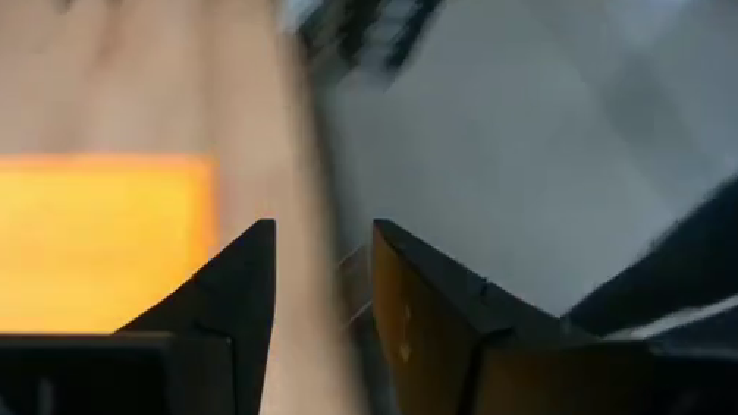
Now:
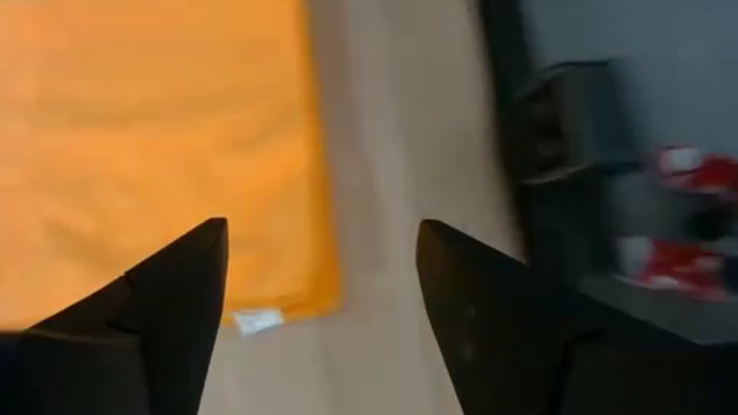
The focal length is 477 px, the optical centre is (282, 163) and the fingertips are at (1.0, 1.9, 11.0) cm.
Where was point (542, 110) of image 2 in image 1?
[349, 272]
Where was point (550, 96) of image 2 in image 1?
[357, 263]
